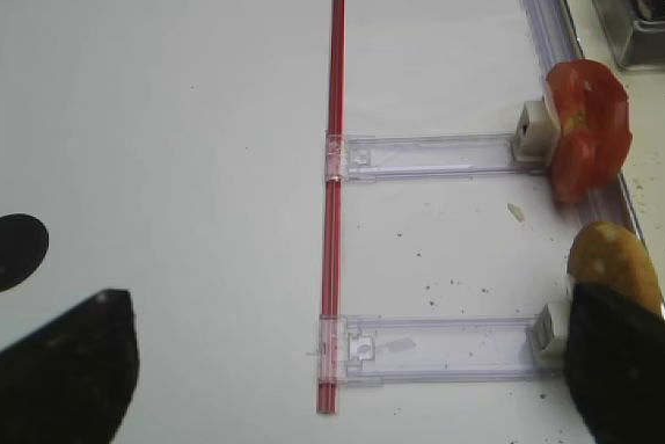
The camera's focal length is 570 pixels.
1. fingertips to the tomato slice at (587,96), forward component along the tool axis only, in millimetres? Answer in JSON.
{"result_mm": 250}
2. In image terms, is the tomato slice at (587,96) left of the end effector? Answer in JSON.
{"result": false}
